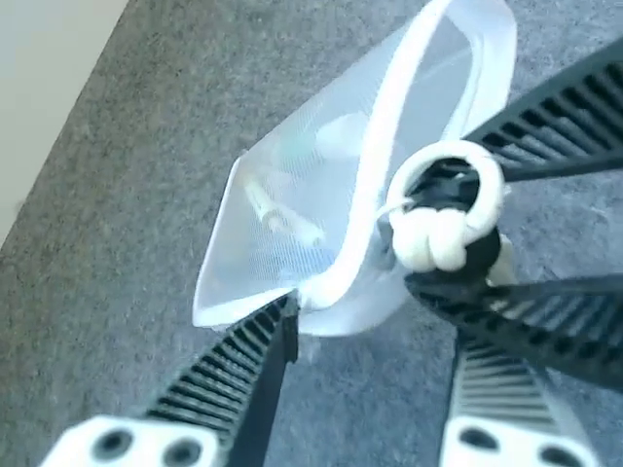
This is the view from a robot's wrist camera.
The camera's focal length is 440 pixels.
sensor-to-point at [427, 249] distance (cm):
10.5
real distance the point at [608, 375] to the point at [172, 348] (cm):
31.0
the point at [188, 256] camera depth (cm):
35.4
